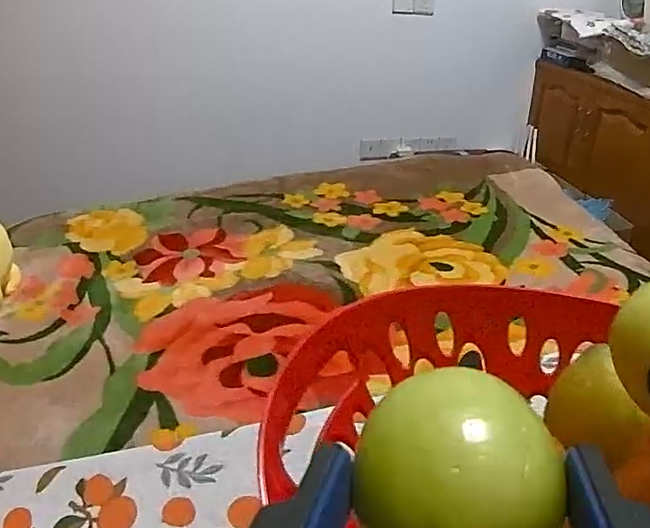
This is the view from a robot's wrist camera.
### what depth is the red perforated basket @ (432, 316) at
About 10.0 in

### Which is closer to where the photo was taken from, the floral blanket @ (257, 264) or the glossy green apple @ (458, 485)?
The glossy green apple

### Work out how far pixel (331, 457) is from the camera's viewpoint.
About 4.2 in

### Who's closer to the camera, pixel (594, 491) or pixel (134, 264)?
Pixel (594, 491)

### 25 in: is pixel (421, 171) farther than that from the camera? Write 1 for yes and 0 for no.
1

